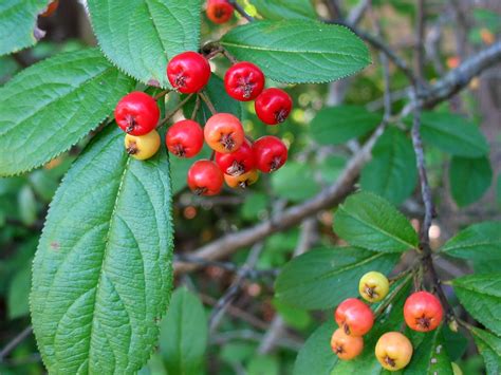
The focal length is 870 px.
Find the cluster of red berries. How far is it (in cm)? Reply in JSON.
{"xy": [217, 128], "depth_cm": 14.9}
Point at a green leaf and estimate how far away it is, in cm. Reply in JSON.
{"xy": [298, 50], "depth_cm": 15.3}
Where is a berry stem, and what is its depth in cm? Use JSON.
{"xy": [174, 111], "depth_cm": 15.5}
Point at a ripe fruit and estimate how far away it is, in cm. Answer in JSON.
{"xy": [136, 113], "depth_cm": 14.6}
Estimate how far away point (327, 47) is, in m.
0.152
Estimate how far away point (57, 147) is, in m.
0.152
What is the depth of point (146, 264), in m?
0.153
